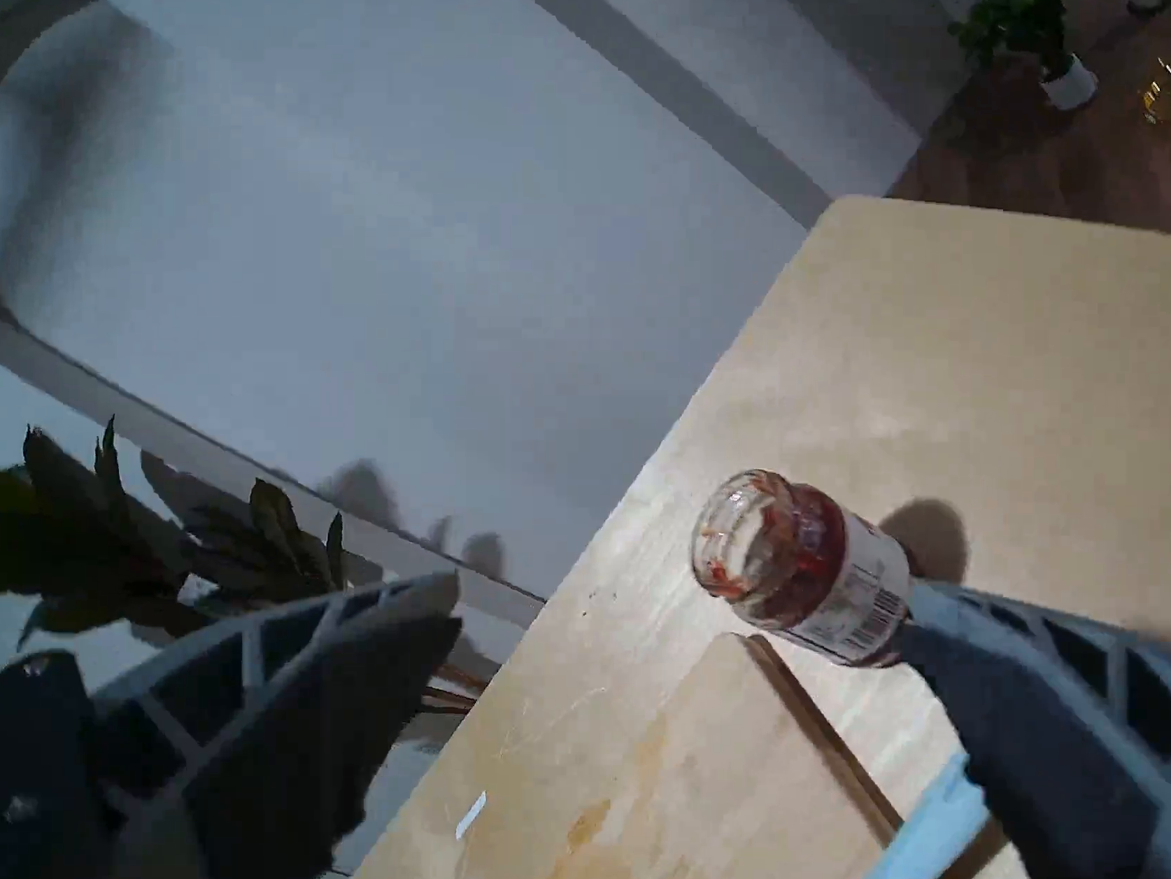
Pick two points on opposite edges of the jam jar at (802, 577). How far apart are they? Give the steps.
True size ≈ 5.2 cm
Opposite edges: (777, 633), (837, 502)
Apparent size = √((837 − 777)² + (633 − 502)²) = 144 px
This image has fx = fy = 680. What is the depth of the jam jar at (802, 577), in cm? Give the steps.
Depth = focal length × true size ÷ apparent size = 680 × 5.2 ÷ 144 = 24.6 cm
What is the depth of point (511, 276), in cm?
170.8
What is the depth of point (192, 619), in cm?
133.9
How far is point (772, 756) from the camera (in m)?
0.272
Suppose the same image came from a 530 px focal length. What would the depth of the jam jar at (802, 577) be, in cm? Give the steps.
Depth = focal length × true size ÷ apparent size = 530 × 5.2 ÷ 144 = 19.1 cm
